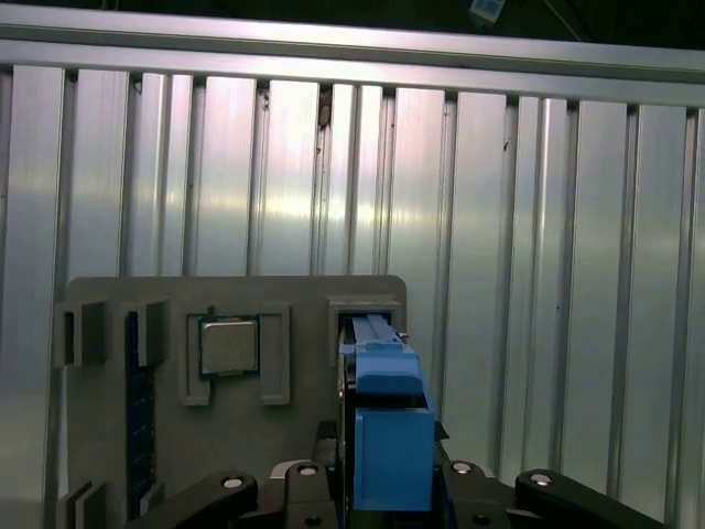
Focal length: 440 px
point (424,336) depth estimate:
28 centimetres.
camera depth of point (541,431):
28 centimetres.
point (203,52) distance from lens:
27 centimetres.
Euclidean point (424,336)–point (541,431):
10 centimetres.
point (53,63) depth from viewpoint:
27 centimetres.
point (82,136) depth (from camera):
27 centimetres.
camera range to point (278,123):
28 centimetres.
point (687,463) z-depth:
28 centimetres.
